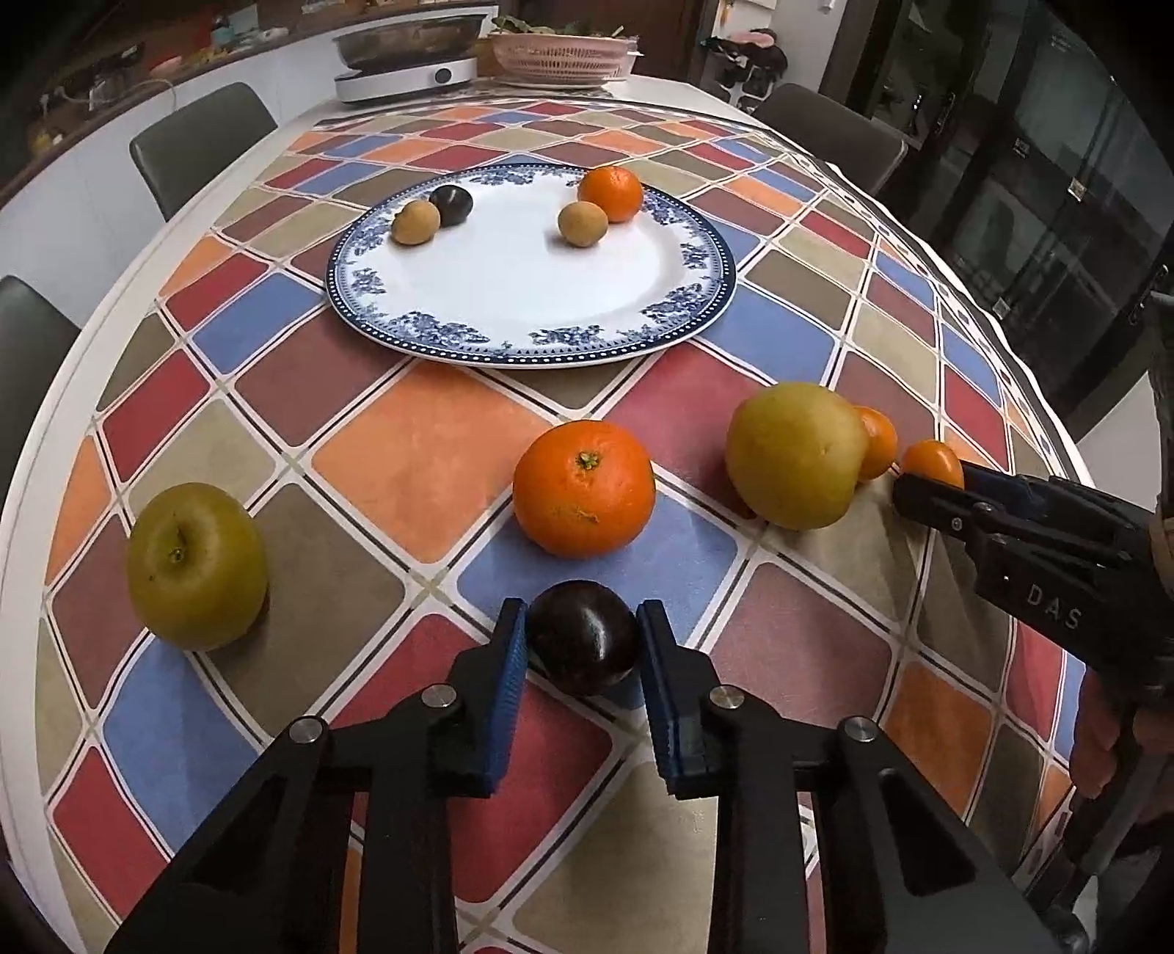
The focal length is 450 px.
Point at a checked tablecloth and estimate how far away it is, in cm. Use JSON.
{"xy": [412, 470], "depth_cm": 14.6}
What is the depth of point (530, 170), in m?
0.254
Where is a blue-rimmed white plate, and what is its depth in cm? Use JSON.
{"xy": [514, 323], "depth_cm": 17.7}
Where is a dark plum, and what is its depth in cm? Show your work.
Pixel: (582, 637)
Endpoints: (545, 590), (615, 683)
Size in the image = √((615 − 545)² + (683 − 590)²) = 116 px
True size ≈ 2.9 cm
Distance from the camera = focal length × true size ÷ size in the image = 450 × 2.9 ÷ 116 = 11.2 cm
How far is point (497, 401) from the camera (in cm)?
16.4
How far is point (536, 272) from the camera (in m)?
0.203
